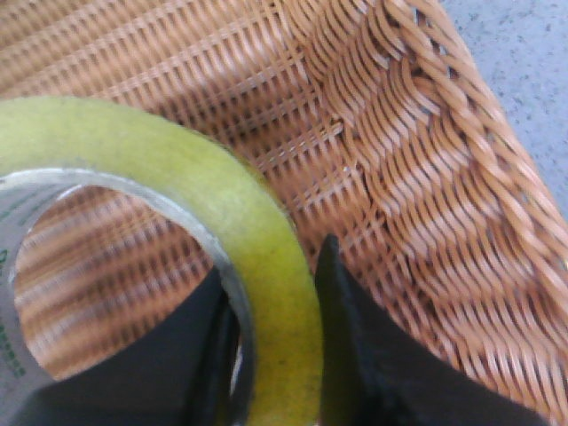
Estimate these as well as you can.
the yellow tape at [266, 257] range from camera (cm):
9.7
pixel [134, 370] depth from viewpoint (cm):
6.7
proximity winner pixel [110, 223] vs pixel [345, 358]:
pixel [345, 358]
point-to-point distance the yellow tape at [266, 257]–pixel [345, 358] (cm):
2.7
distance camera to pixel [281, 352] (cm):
9.9
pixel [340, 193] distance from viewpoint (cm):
19.4
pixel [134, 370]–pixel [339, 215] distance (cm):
13.6
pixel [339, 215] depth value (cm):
19.3
